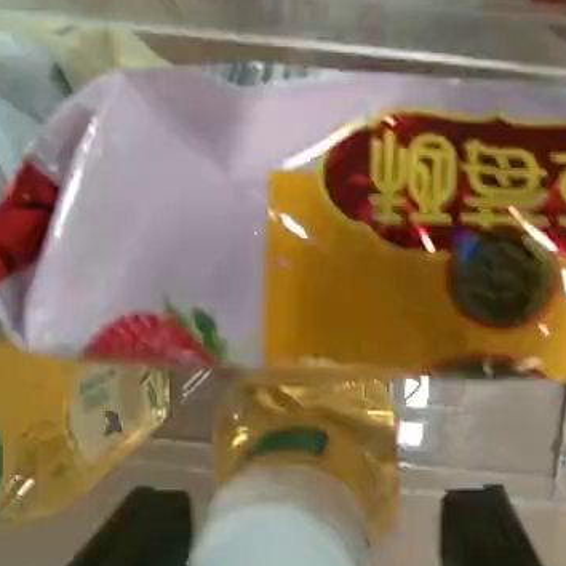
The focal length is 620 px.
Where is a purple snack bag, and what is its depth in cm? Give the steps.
Location: (501, 239)
Opposite edges: (405, 371), (425, 78)
Size in pixels = √((425 - 405)² + (371 - 78)²) = 294 px
Actual size ≈ 5.3 cm
Distance from the camera = focal length × actual size / size in pixels = 620 × 5.3 / 294 = 11.2 cm
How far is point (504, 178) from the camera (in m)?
0.107
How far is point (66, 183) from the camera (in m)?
0.109
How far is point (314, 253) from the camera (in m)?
0.105
